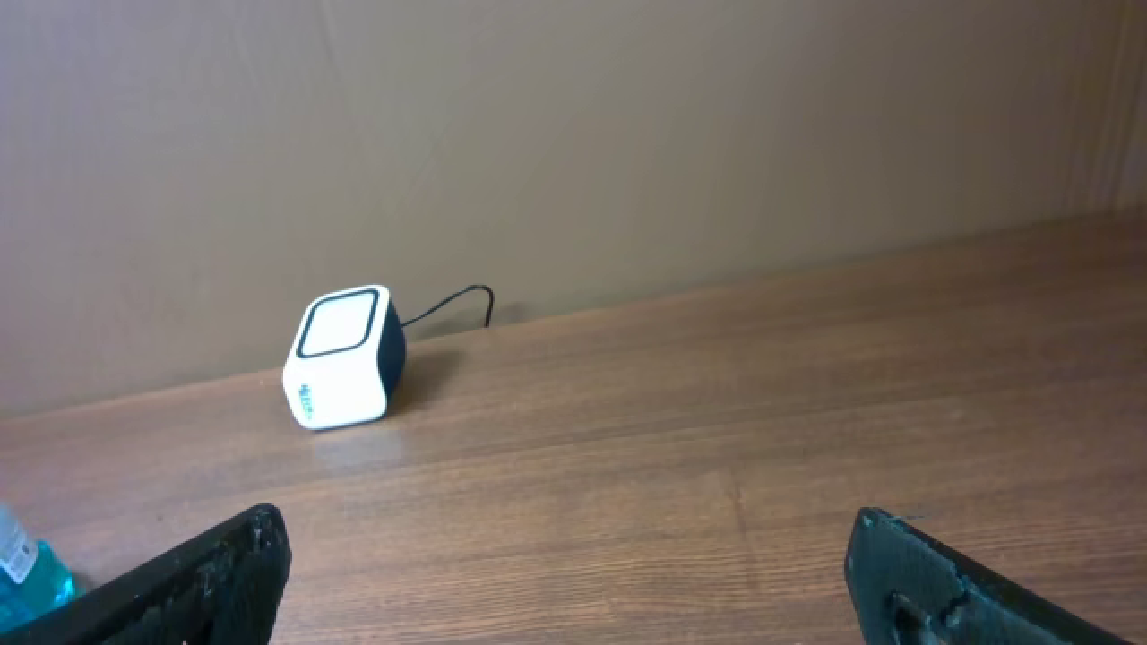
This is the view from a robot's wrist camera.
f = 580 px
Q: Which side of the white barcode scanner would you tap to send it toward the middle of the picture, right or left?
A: left
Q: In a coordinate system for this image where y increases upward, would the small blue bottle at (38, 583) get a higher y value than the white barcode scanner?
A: no
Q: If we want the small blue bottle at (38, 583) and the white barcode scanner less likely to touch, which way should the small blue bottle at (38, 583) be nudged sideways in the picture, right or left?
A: left
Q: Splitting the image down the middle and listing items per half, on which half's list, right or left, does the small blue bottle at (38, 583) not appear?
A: right
